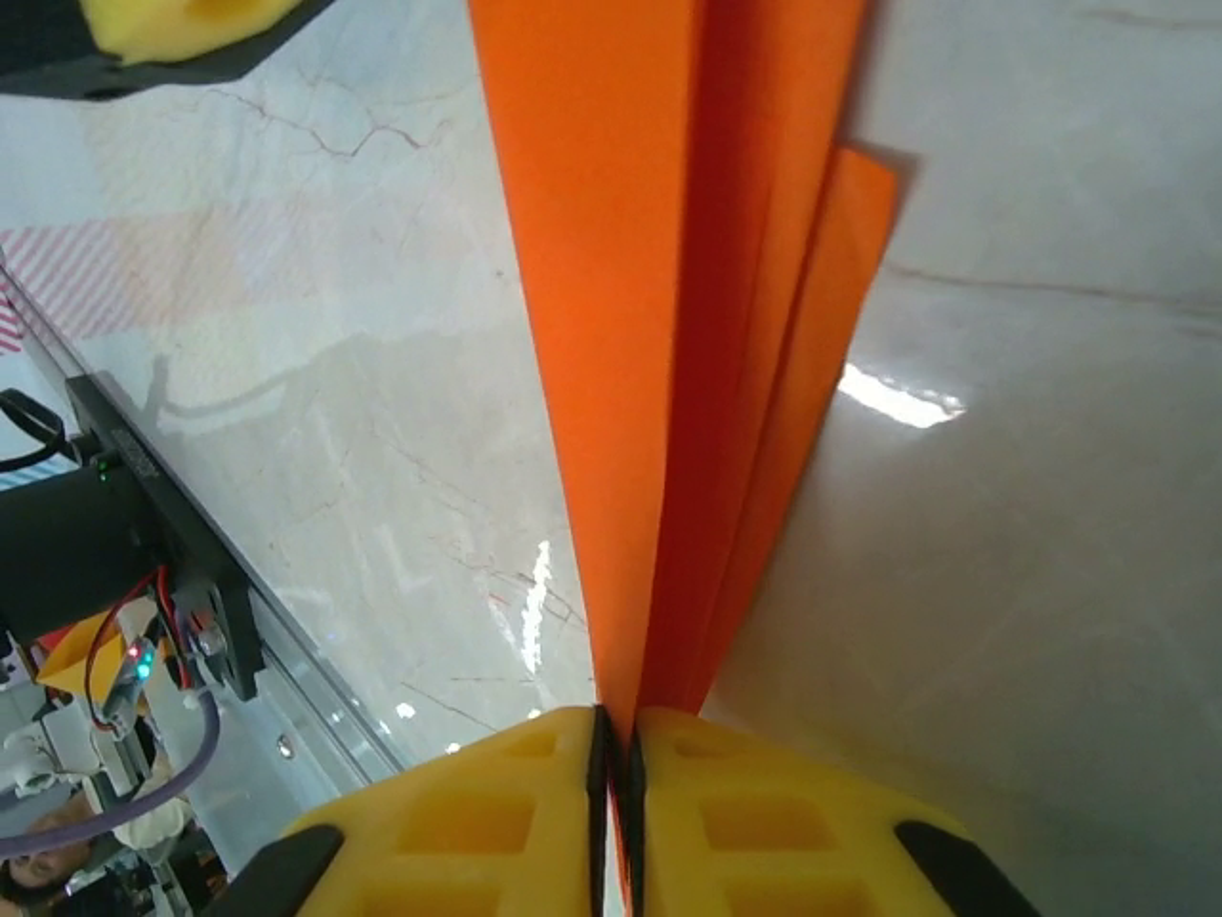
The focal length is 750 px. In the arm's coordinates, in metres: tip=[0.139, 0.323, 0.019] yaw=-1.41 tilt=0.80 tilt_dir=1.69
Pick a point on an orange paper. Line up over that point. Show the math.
Orange paper: at (640, 287)
Going straight down, the gripper lands at: (680, 694)
Offset right in the picture ≈ -0.003 m
Offset up in the picture ≈ 0.054 m
Picture right, in the arm's axes = (cos(yaw), sin(yaw)) = (cos(-1.41), sin(-1.41)) = (0.160, -0.987)
Picture up, in the arm's axes = (-sin(yaw), cos(yaw)) = (0.987, 0.160)
Move = offset right * picture right + offset up * picture up = -0.003 * (0.160, -0.987) + 0.054 * (0.987, 0.160) = (0.053, 0.012) m
New position = tip + move = (0.139, 0.323) + (0.053, 0.012) = (0.192, 0.335) m
Distance to move = sqrt(0.053^2 + 0.012^2) = 0.054 m
Lined up already (within 0.02 m)? 0.054 >= 0.02, so no
